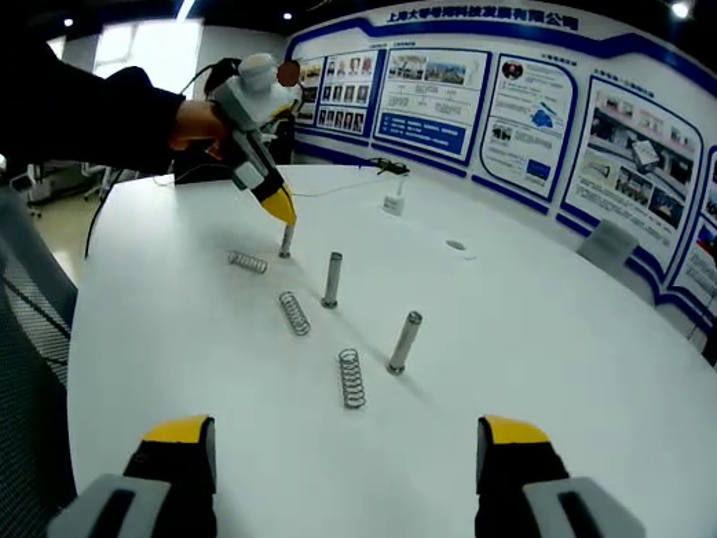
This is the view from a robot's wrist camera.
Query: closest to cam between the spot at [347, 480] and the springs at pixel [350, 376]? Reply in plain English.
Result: The spot at [347, 480] is nearer.
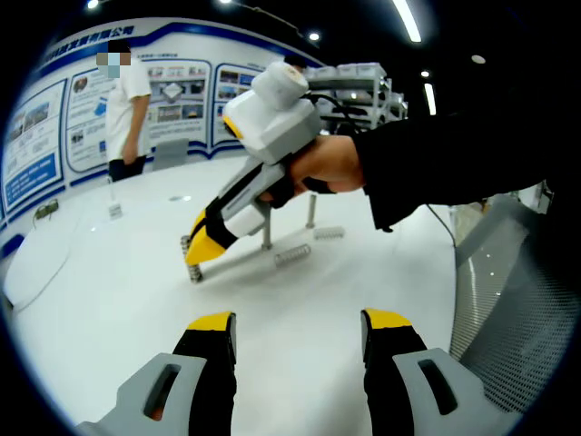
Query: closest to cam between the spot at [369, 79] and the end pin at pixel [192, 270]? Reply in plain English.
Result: The end pin at pixel [192, 270] is nearer.
